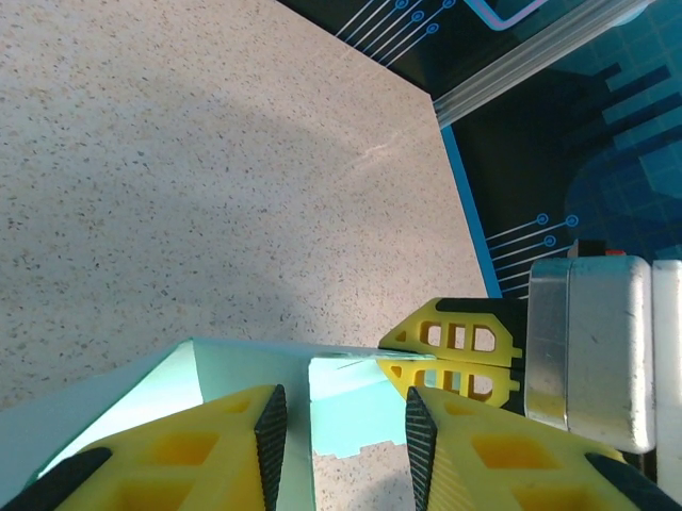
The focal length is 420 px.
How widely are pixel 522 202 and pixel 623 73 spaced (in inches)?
8.69

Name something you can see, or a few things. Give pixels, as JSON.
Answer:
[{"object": "standing paper wall", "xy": [140, 395]}]

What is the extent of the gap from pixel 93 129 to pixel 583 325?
12.31 inches

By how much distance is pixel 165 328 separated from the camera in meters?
0.27

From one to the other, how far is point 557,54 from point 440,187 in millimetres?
273

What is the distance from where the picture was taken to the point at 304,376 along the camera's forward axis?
8.8cm

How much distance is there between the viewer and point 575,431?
3.48 inches

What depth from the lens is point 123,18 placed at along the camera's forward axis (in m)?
0.33

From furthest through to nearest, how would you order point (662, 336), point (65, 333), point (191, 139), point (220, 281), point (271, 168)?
point (271, 168) > point (191, 139) > point (220, 281) > point (65, 333) > point (662, 336)

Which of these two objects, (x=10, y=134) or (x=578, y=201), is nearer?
(x=10, y=134)

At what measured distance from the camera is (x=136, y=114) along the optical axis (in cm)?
31.1

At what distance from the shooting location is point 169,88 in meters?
0.34

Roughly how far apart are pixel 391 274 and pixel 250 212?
0.615 ft

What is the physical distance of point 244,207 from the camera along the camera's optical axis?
1.163 feet

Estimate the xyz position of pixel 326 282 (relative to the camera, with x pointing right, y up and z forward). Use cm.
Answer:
(-1.4, -2.6, 39.5)

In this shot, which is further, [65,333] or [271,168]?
[271,168]

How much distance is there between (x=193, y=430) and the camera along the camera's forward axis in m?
0.07

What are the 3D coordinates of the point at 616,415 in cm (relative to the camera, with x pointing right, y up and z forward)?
(5.6, -3.3, 8.4)
